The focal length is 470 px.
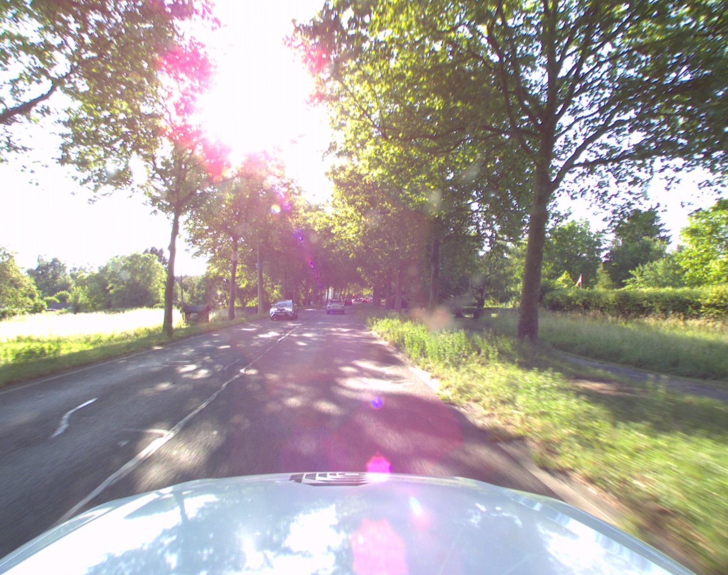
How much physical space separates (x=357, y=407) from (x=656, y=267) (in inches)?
2718

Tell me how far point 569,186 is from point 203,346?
1440 cm

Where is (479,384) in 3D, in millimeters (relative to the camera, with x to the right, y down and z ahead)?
(1723, 1475, 7321)

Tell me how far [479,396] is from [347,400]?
6.31 ft

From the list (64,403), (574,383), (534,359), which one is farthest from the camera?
(534,359)

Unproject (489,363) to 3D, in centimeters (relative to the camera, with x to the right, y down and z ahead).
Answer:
(233, 143, 911)

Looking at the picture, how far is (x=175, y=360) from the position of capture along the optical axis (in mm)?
11308

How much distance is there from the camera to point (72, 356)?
36.8ft

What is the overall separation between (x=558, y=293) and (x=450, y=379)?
38924 mm

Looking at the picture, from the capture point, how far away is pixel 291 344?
51.5 ft

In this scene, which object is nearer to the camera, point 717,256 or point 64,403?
point 64,403

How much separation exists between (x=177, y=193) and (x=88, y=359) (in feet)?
43.2

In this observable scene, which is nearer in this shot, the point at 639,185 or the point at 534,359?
the point at 534,359

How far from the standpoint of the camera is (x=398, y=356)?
41.4 ft

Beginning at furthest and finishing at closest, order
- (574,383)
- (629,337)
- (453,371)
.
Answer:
(629,337)
(453,371)
(574,383)

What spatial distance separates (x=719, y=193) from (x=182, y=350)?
1588 centimetres

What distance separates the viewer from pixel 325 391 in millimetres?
7667

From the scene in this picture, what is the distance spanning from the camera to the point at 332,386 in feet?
26.9

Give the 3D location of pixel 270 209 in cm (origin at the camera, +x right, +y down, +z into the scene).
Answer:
(-671, -533, 3232)

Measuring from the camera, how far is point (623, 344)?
21509mm

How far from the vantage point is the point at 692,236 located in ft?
92.3

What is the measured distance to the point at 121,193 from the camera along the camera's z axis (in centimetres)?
2281
